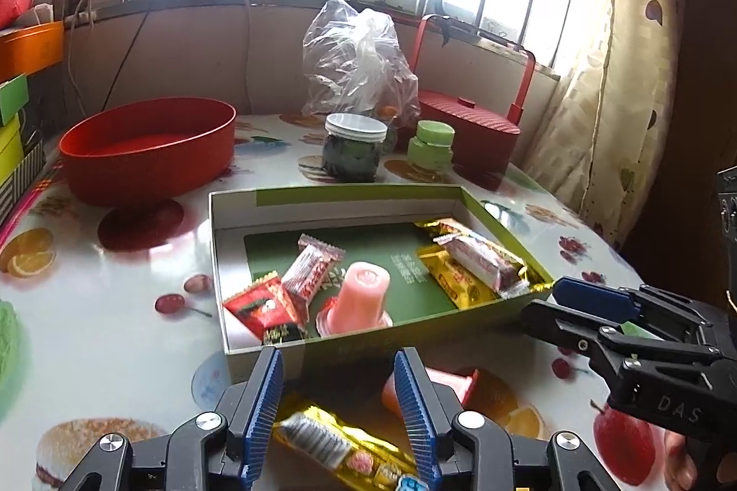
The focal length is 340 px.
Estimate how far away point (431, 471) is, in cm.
6.8
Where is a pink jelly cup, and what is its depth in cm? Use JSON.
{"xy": [358, 309], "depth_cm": 18.6}
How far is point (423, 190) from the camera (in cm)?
31.2
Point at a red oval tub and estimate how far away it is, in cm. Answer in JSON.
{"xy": [154, 149], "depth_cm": 25.2}
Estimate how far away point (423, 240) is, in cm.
29.8
